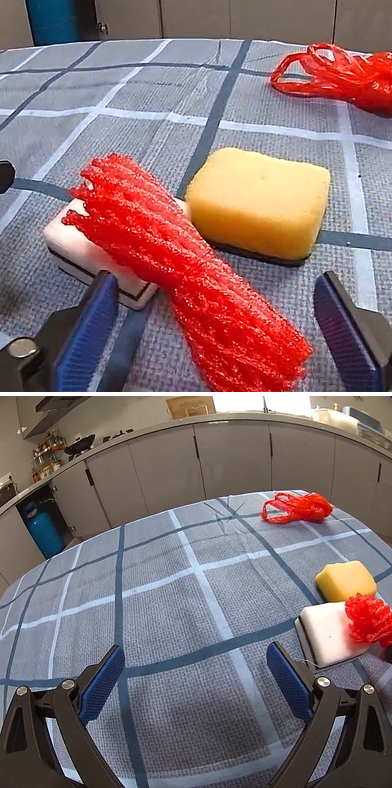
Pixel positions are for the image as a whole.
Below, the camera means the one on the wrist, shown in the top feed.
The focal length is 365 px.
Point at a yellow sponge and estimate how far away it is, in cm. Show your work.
Pixel: (259, 205)
Opposite edges: (186, 190), (323, 220)
Size in pixels = √((323 - 186)² + (220 - 190)²) = 140 px
Real size ≈ 6.8 cm
Depth = focal length · real size / size in pixels = 365 · 6.8 / 140 = 17.7 cm
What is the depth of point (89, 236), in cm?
12.9
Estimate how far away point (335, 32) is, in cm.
108.6
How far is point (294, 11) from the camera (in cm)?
113.6
